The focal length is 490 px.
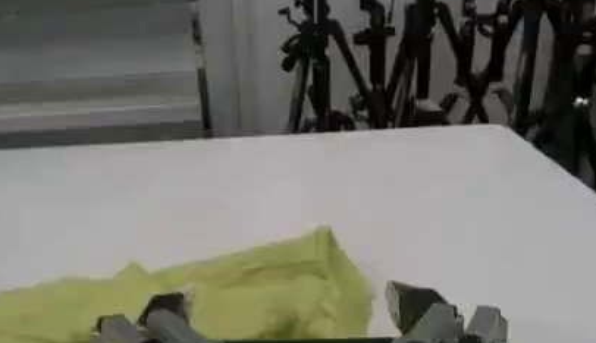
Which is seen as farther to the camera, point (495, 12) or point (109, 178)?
point (495, 12)

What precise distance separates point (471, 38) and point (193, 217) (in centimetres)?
108.0

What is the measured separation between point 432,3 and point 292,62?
376 millimetres

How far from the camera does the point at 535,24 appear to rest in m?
1.189

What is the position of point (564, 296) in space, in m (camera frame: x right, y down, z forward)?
(0.173, 0.082, 0.317)

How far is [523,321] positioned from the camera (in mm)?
295

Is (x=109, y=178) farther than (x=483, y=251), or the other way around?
(x=109, y=178)

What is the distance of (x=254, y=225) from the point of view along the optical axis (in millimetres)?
427

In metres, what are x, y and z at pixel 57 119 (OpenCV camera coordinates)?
(-0.557, -0.120, 1.111)

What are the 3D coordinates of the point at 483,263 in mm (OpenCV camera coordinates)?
(136, 67, 357)

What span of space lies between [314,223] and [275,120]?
126.9cm

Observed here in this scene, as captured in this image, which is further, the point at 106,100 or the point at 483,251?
the point at 106,100

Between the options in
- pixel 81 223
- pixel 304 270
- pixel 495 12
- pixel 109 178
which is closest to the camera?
pixel 304 270

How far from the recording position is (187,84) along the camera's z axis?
1.327m

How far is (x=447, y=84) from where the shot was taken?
1358mm

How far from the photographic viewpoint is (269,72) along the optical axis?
1.626 metres

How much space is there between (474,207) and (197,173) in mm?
294

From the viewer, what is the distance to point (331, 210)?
1.475 ft

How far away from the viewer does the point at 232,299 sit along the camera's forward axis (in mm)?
309

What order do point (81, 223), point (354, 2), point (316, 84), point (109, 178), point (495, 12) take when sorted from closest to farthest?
point (81, 223) → point (109, 178) → point (316, 84) → point (495, 12) → point (354, 2)

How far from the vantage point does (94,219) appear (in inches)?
17.95

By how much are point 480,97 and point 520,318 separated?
3.669 ft

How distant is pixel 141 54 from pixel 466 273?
1313mm
